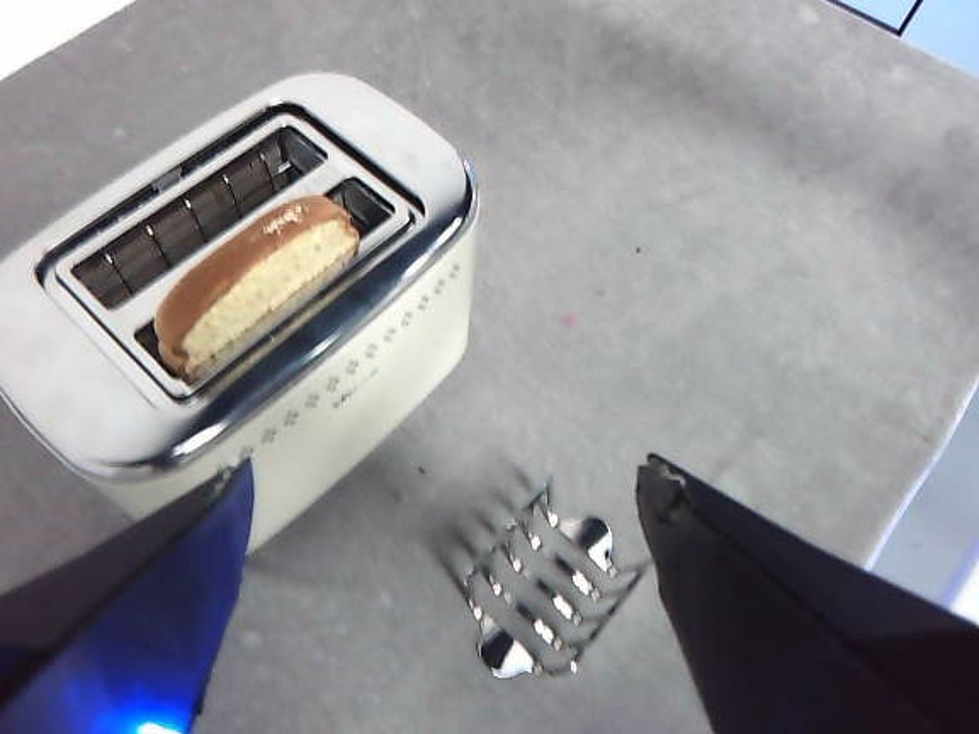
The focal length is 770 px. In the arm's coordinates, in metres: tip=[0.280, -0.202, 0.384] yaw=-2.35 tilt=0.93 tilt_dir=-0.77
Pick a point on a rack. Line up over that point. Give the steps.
Rack: pixel (546, 600)
Spot straight below the gripper: (460, 727)
Gap right in the picture ≈ 0.053 m
Gap up in the picture ≈ 0.068 m
Picture right, in the arm's axes = (cos(yaw), sin(yaw)) = (cos(-2.35), sin(-2.35)) = (-0.703, -0.711)
Picture up, in the arm's axes = (-sin(yaw), cos(yaw)) = (0.711, -0.703)
Move = gap right × picture right + gap up × picture up = 0.053 × (-0.703, -0.711) + 0.068 × (0.711, -0.703) = (0.011, -0.085) m
Target = tip + move = (0.280, -0.202) + (0.011, -0.085) = (0.291, -0.287) m
Length of the move = √(0.011² + (-0.085)²) = 0.086 m
Lined up before moving (within 0.02 m)? 0.086 ≥ 0.02, so no
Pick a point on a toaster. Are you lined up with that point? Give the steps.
Toaster: pixel (403, 174)
Spot straight below the gripper: (460, 727)
Gap right in the picture ≈ -0.027 m
Gap up in the picture ≈ 0.248 m
Picture right, in the arm's axes = (cos(yaw), sin(yaw)) = (cos(-2.35), sin(-2.35)) = (-0.703, -0.711)
Picture up, in the arm's axes = (-sin(yaw), cos(yaw)) = (0.711, -0.703)
Move = gap right × picture right + gap up × picture up = -0.027 × (-0.703, -0.711) + 0.248 × (0.711, -0.703) = (0.195, -0.155) m
Target = tip + move = (0.280, -0.202) + (0.195, -0.155) = (0.475, -0.357) m
Length of the move = √(0.195² + (-0.155)²) = 0.249 m
Lined up (within 0.02 m)? 0.249 ≥ 0.02, so no
